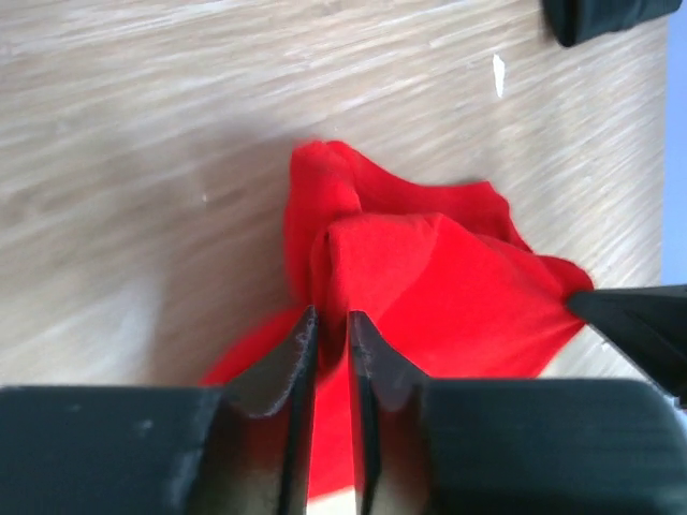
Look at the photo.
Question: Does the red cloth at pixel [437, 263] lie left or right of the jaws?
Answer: Right

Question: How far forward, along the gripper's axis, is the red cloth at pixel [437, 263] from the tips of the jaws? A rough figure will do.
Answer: Approx. 7 centimeters

